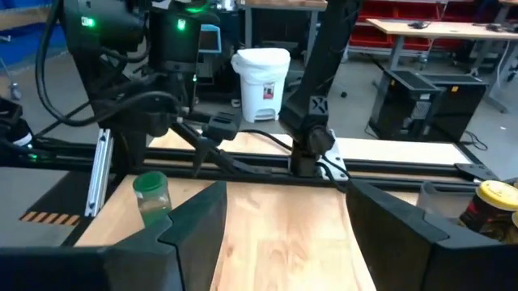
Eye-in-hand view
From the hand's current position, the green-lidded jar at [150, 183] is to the left.
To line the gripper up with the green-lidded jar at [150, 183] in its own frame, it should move 16.2cm to the left and 11.8cm down.
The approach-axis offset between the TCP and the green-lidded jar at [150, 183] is 22.2cm.
